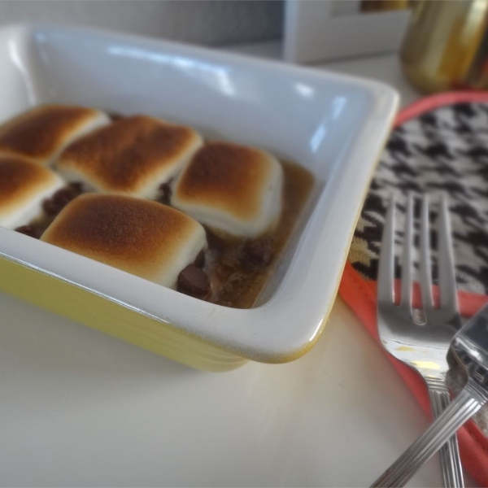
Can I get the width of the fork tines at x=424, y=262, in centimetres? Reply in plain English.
A gripper closing on the fork tines at x=424, y=262 needs an opening of about 2.1 centimetres.
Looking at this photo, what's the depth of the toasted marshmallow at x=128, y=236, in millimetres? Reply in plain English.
From where the picture was taken, the toasted marshmallow at x=128, y=236 is about 171 millimetres away.
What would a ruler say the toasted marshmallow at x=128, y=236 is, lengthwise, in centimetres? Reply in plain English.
Based on the photo, the length of the toasted marshmallow at x=128, y=236 is estimated at 3.9 centimetres.
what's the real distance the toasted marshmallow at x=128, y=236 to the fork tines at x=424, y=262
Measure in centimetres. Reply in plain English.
Taking depth into account, the toasted marshmallow at x=128, y=236 and the fork tines at x=424, y=262 are 8.3 centimetres apart.
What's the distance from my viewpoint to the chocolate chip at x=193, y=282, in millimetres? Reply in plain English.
From the lens, the chocolate chip at x=193, y=282 is about 168 millimetres away.
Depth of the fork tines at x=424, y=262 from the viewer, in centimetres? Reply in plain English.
Seen from the camera, the fork tines at x=424, y=262 lies at a depth of 19.1 centimetres.
